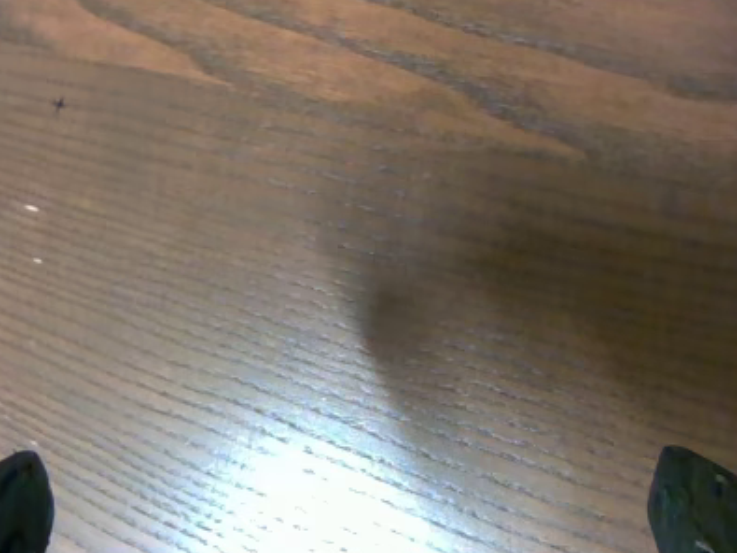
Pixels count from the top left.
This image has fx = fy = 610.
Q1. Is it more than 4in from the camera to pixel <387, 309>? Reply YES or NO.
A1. YES

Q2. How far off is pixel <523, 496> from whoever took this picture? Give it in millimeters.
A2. 150mm

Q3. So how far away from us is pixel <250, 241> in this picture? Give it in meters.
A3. 0.174m

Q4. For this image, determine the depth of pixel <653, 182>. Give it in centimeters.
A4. 14.9cm

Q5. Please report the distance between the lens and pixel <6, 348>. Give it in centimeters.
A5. 19.3cm

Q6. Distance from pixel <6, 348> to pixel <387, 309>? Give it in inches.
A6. 5.1in

